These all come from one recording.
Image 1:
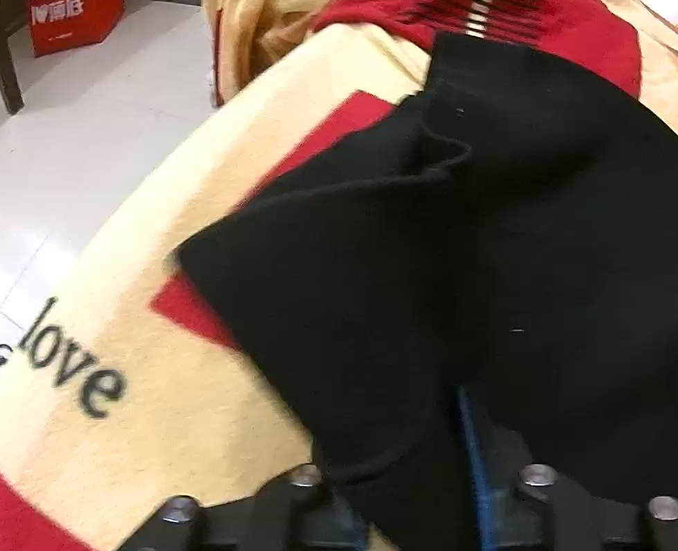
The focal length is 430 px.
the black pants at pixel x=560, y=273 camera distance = 15 cm.
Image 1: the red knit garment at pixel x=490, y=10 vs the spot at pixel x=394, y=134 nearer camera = The spot at pixel x=394, y=134.
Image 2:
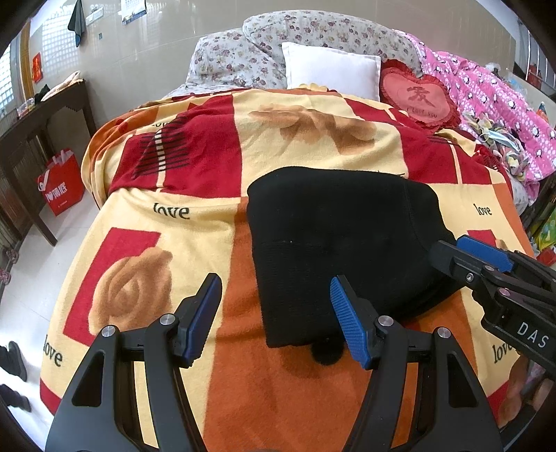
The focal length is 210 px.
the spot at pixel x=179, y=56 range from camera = 85 cm.
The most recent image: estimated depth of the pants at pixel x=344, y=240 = 16 cm.
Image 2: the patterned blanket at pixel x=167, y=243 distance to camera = 21 cm.
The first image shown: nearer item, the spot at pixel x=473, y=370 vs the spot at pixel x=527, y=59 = The spot at pixel x=473, y=370.
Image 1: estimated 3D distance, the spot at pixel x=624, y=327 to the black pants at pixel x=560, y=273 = 3 cm.
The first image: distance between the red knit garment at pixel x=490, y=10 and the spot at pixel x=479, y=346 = 26 cm.
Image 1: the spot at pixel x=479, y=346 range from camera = 13 cm.
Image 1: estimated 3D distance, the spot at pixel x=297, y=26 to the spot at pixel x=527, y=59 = 24 cm.
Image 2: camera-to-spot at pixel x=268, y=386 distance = 13 cm.
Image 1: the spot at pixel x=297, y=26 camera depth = 34 cm.
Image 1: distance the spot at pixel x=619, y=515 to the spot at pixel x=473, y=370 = 7 cm.
